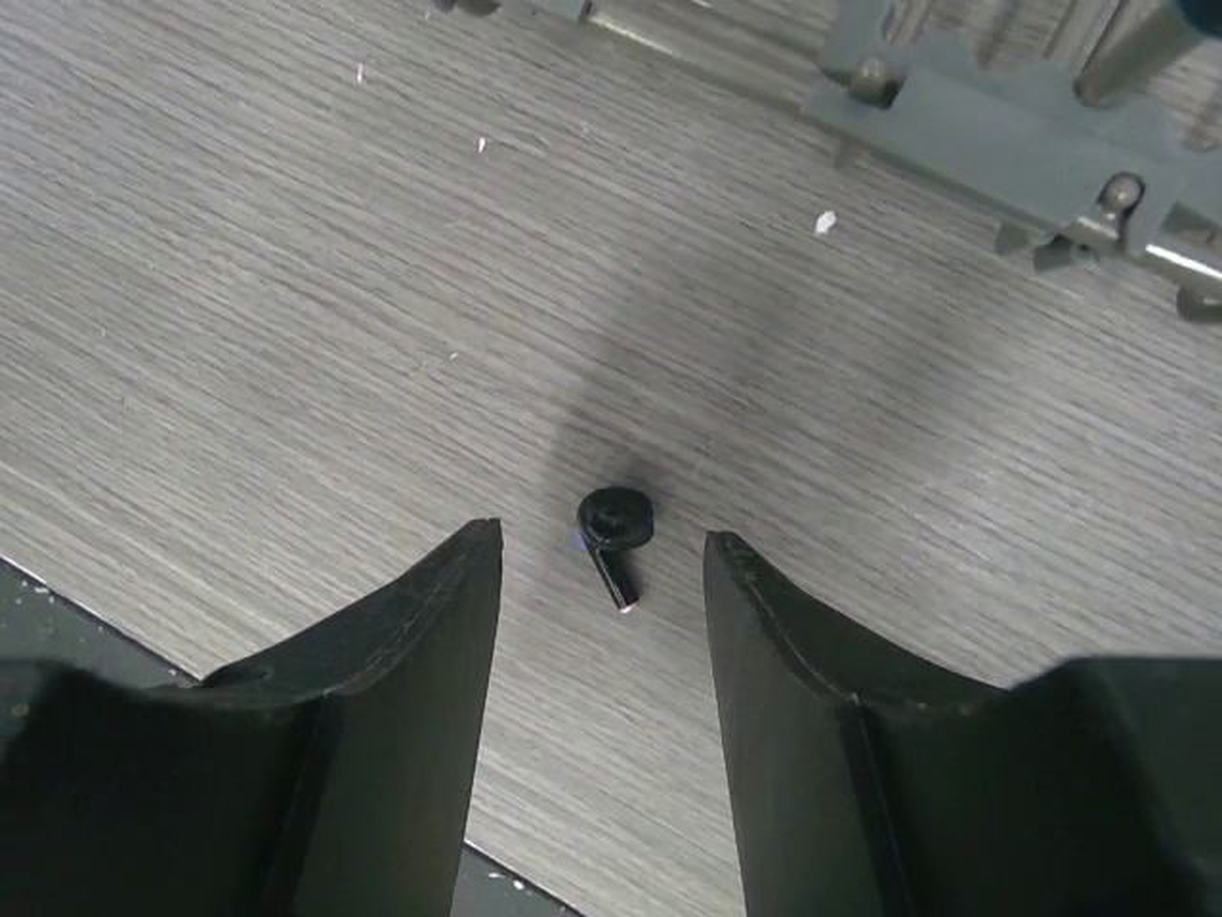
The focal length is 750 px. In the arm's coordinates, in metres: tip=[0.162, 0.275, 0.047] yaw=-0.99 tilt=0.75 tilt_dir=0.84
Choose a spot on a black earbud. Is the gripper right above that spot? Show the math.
Black earbud: at (613, 514)
Going straight down, the gripper lands at: (626, 519)
Error right in the image: about -0.003 m
Error up in the image: about 0.001 m
Image right, in the arm's axes = (cos(yaw), sin(yaw)) = (cos(-0.99), sin(-0.99)) = (0.549, -0.836)
Image up, in the arm's axes = (-sin(yaw), cos(yaw)) = (0.836, 0.549)
Move = error right * image right + error up * image up = -0.003 * (0.549, -0.836) + 0.001 * (0.836, 0.549) = (-0.001, 0.003) m
New position = tip + move = (0.162, 0.275) + (-0.001, 0.003) = (0.161, 0.278) m
Distance to move = sqrt((-0.001)^2 + 0.003^2) = 0.003 m
Lined up (within 0.02 m)? 0.003 < 0.02, so yes
